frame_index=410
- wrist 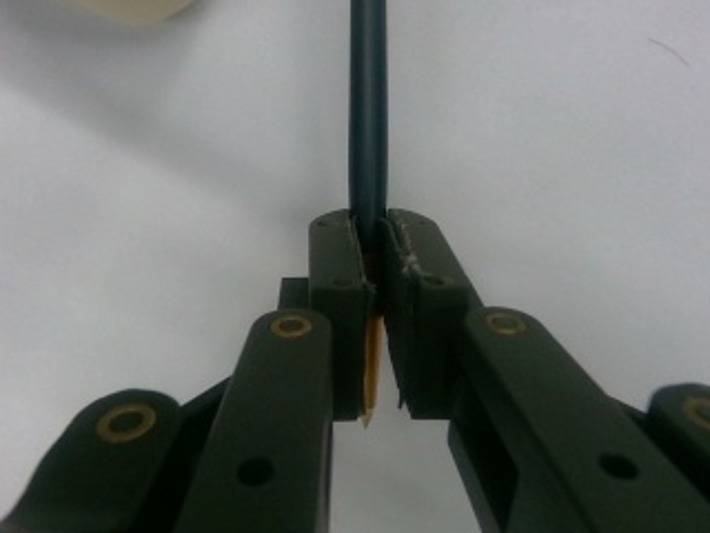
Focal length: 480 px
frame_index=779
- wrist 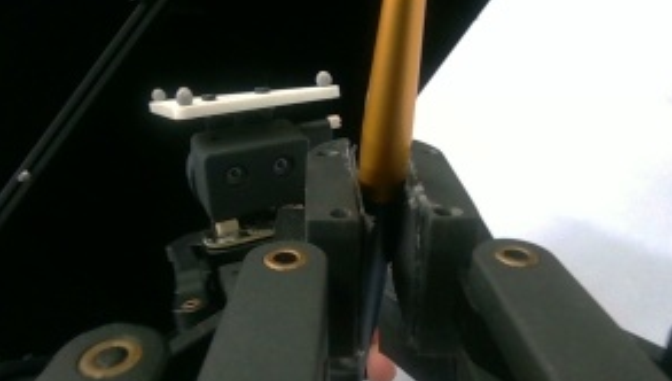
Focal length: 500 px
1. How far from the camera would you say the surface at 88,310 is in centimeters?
118.9 cm.
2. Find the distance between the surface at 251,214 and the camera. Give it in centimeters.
20.7 cm.
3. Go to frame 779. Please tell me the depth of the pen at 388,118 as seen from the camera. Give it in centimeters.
9.4 cm.
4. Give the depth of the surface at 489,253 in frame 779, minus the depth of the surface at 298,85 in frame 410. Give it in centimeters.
-4.5 cm.
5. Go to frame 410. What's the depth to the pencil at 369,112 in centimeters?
8.9 cm.
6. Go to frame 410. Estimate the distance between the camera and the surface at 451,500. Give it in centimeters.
12.9 cm.
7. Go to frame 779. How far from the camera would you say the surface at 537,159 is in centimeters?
31.2 cm.
